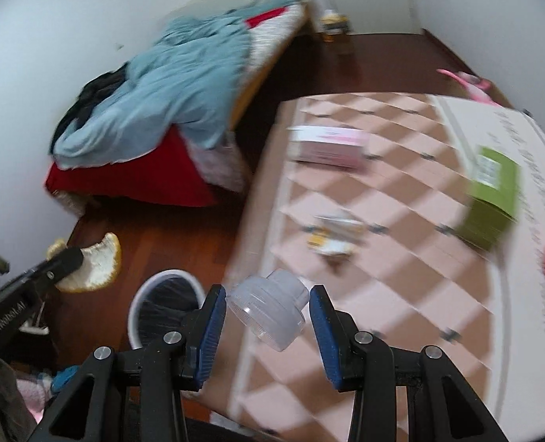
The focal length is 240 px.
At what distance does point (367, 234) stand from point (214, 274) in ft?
2.231

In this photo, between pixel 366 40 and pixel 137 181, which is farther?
pixel 366 40

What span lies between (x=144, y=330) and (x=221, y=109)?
601 mm

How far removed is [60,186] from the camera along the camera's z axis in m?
1.189

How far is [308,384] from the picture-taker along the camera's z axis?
197mm

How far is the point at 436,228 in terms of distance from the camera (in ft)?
0.774

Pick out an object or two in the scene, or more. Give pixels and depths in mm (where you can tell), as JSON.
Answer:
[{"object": "tabletop", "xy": [407, 277], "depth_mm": 222}, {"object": "citrus peel", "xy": [98, 265]}, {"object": "wooden floor", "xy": [190, 245], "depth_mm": 953}, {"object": "green box", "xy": [492, 194]}, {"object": "pink box", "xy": [330, 147], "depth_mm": 307}, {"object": "clear plastic cup", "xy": [269, 310]}]

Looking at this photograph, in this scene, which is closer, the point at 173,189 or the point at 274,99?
the point at 173,189

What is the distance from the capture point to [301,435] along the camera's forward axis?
16.7 cm

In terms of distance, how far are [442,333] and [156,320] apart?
655 millimetres

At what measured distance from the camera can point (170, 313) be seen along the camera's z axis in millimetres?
622

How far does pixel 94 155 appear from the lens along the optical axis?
78.9 centimetres

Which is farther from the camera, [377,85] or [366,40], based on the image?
[366,40]

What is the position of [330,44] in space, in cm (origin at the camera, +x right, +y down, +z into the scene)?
(53.8, -163.3, 175.8)

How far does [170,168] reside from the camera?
29.98 inches

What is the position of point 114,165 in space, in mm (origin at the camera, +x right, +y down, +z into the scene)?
(-640, -231, 822)

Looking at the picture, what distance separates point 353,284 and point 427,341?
102 millimetres

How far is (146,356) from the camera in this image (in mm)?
59
